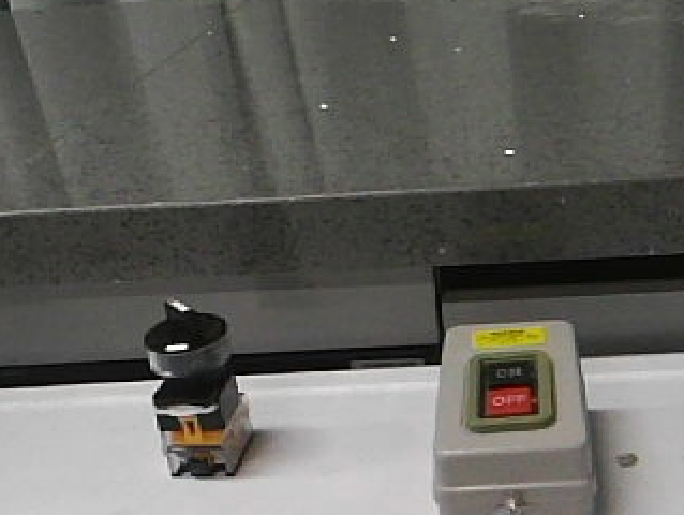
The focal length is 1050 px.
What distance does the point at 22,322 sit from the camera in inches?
21.98

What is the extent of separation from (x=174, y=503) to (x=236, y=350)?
117 millimetres

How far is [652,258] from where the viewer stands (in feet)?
1.636

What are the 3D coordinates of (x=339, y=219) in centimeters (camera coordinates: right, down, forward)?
(-0.1, -1.8, 50.0)

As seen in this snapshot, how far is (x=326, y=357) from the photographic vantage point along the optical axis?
1.796ft

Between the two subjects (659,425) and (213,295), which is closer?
(659,425)

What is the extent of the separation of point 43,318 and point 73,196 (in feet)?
0.217

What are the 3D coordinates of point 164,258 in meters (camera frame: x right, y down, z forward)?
(-0.085, 0.001, 0.521)

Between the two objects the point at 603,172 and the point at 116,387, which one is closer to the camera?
the point at 603,172

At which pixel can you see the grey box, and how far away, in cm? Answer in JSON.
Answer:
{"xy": [511, 436], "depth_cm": 37.3}

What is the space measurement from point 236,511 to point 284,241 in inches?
5.24

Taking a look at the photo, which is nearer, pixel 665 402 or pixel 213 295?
pixel 665 402

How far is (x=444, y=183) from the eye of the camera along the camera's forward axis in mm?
498

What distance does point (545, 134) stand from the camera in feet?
1.812

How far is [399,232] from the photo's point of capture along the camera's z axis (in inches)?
19.64

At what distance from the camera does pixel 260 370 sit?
55.3 cm

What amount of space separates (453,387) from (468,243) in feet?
0.333

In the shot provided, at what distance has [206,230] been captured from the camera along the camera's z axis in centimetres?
51.2
